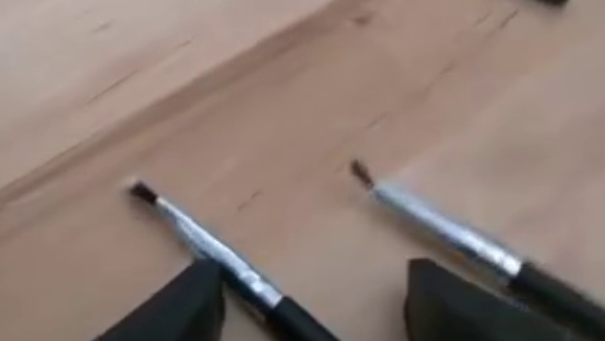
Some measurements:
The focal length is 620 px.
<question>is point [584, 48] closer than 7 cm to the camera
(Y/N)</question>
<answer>N</answer>
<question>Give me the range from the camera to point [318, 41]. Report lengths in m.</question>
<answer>Approximately 0.137 m</answer>
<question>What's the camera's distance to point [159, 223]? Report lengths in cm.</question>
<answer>Approximately 11.0 cm</answer>
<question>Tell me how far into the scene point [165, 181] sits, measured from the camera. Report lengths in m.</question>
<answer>Approximately 0.114 m</answer>
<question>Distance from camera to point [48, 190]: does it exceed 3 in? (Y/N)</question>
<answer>Y</answer>
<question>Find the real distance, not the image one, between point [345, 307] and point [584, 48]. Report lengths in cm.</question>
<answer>Approximately 8.0 cm</answer>
